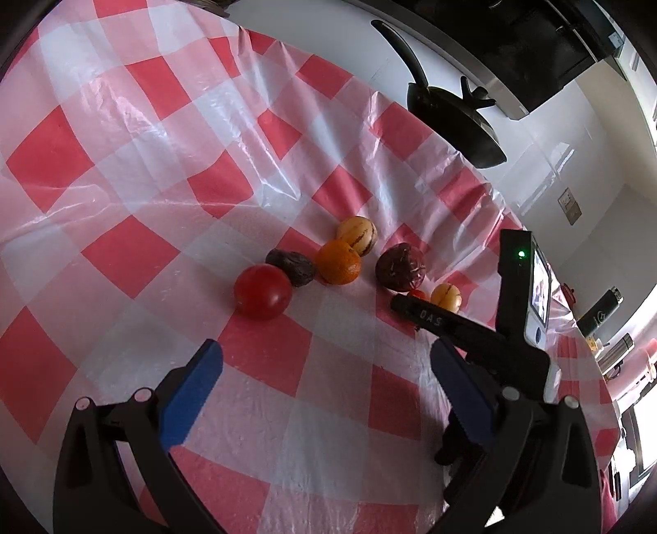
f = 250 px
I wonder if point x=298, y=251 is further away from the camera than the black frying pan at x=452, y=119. no
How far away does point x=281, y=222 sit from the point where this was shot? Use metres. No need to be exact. 0.26 m
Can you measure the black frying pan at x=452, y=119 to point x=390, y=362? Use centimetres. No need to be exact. 48 cm
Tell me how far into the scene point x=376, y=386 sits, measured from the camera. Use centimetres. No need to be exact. 18 cm
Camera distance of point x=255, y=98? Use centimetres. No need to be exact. 23 cm
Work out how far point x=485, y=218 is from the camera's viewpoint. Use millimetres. 274 mm
